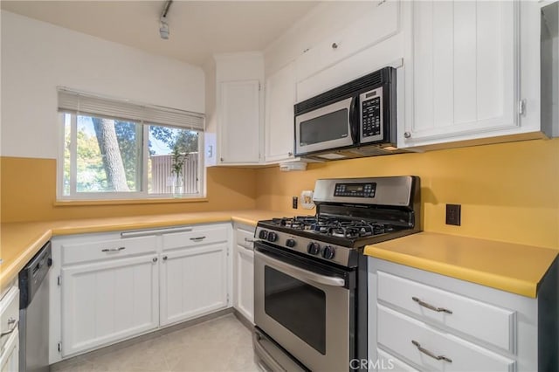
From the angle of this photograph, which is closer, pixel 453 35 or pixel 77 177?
pixel 453 35

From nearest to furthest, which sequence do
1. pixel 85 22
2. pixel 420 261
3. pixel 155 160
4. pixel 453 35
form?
pixel 420 261, pixel 453 35, pixel 85 22, pixel 155 160

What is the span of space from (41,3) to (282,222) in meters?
2.31

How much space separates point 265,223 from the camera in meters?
1.79

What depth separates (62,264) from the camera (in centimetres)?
169

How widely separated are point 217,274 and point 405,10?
2.28 m

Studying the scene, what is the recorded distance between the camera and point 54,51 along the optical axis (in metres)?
2.14

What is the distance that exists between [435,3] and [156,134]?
2.48 meters

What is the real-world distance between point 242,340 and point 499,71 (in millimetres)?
2276

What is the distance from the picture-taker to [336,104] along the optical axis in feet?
5.46

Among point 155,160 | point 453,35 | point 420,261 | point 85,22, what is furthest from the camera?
point 155,160

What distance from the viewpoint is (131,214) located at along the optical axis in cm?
244

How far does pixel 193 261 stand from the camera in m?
2.18

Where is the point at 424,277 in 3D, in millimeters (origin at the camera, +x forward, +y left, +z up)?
(1014, -557, -352)

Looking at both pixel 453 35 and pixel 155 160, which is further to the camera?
pixel 155 160

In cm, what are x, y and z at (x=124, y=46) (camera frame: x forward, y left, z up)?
(245, 144, 130)

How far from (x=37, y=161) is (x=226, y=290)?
6.03ft

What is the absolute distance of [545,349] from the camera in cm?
87

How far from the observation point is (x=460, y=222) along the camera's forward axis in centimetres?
142

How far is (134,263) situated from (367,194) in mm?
1729

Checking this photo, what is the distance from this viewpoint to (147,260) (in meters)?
1.97

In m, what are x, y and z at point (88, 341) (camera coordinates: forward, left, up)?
(1.77, 1.28, -1.05)

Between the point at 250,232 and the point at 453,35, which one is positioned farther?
the point at 250,232
